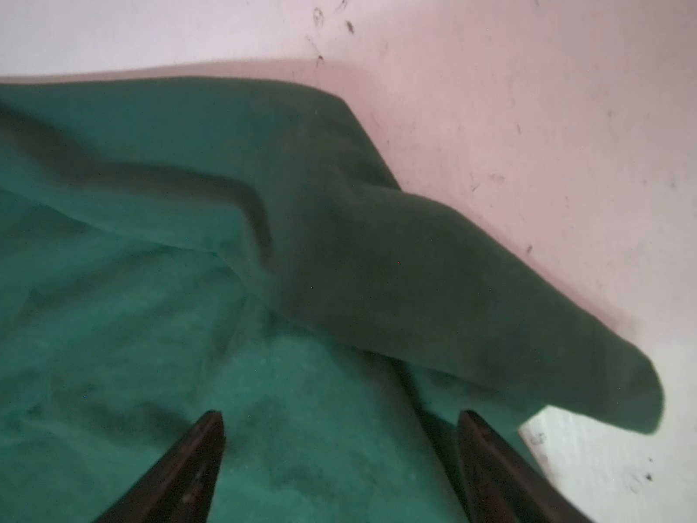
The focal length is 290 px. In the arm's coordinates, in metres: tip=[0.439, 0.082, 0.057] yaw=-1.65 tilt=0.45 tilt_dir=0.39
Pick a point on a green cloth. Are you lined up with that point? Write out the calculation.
Green cloth: pixel (197, 256)
Going straight down, the gripper lands at: (348, 381)
Gap right in the picture ≈ -0.074 m
Gap up in the picture ≈ 0.049 m
Picture right, in the arm's axes = (cos(yaw), sin(yaw)) = (cos(-1.65), sin(-1.65)) = (-0.079, -0.997)
Picture up, in the arm's axes = (-sin(yaw), cos(yaw)) = (0.997, -0.079)
Move = gap right × picture right + gap up × picture up = -0.074 × (-0.079, -0.997) + 0.049 × (0.997, -0.079) = (0.055, 0.070) m
Goal = tip + move = (0.439, 0.082) + (0.055, 0.070) = (0.494, 0.152) m
Length of the move = √(0.055² + 0.070²) = 0.089 m
Lined up (within 0.02 m)? 0.089 ≥ 0.02, so no
